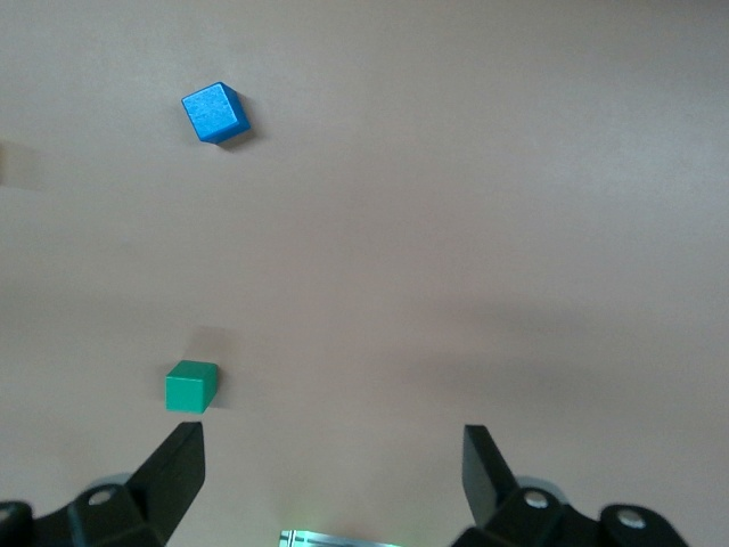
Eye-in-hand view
the table at 330,462 depth estimate ... 63.9 cm
closer to camera (the point at 48,522 vs the point at 450,50) ... the point at 48,522
the point at 272,445 depth ... 63.3 cm
depth to the point at 652,317 ... 58.9 cm
d(the point at 652,317, the table at 330,462) ... 49.0 cm
distance camera to the point at 87,31 ... 50.7 cm
depth at the point at 613,378 ... 60.9 cm
